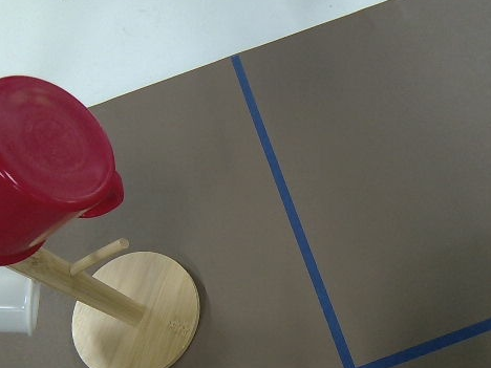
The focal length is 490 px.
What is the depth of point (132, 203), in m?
0.53
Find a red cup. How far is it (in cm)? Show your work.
Pixel: (41, 171)
Endpoints: (44, 81), (44, 240)
Size in the image = 240 - 81 = 159 px
Physical size ≈ 7.6 cm
Depth = focal length * physical size / size in the image = 490 * 7.6 / 159 = 23.4 cm
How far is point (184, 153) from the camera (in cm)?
54.3
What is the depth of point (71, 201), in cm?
22.1
